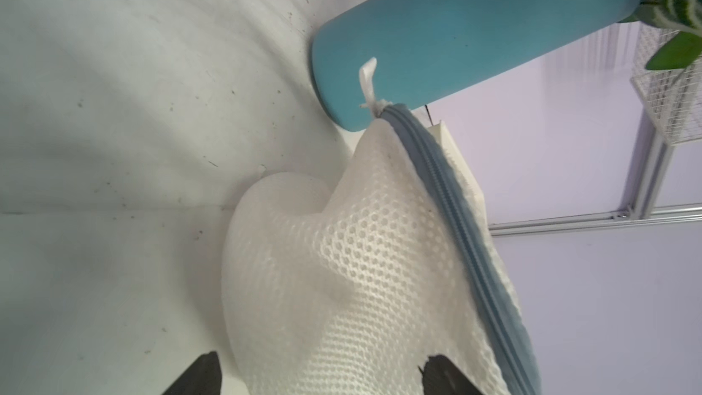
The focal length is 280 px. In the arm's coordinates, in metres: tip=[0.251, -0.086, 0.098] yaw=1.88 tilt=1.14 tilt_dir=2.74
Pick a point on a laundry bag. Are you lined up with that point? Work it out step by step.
Laundry bag: at (365, 281)
Where the gripper would land if it went straight down: (187, 348)
Error right in the image ≈ 0.017 m
Error up in the image ≈ 0.028 m
Image right, in the arm's axes = (cos(yaw), sin(yaw)) = (cos(1.88), sin(1.88)) = (-0.304, 0.953)
Image up, in the arm's axes = (-sin(yaw), cos(yaw)) = (-0.953, -0.304)
Move = error right · image right + error up · image up = 0.017 · (-0.304, 0.953) + 0.028 · (-0.953, -0.304) = (-0.032, 0.008) m
New position = tip + move = (0.251, -0.086) + (-0.032, 0.008) = (0.219, -0.078) m
Distance to move = √((-0.032)² + 0.008²) = 0.033 m
Lined up (within 0.02 m)? 0.033 ≥ 0.02, so no
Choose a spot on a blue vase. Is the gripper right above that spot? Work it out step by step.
Blue vase: at (475, 17)
Where the gripper would land if it went straight down: (187, 348)
Error right in the image ≈ 0.089 m
Error up in the image ≈ 0.189 m
Image right, in the arm's axes = (cos(yaw), sin(yaw)) = (cos(1.88), sin(1.88)) = (-0.304, 0.953)
Image up, in the arm's axes = (-sin(yaw), cos(yaw)) = (-0.953, -0.304)
Move = error right · image right + error up · image up = 0.089 · (-0.304, 0.953) + 0.189 · (-0.953, -0.304) = (-0.207, 0.027) m
New position = tip + move = (0.251, -0.086) + (-0.207, 0.027) = (0.044, -0.059) m
Distance to move = √((-0.207)² + 0.027²) = 0.209 m
Lined up (within 0.02 m)? 0.209 ≥ 0.02, so no
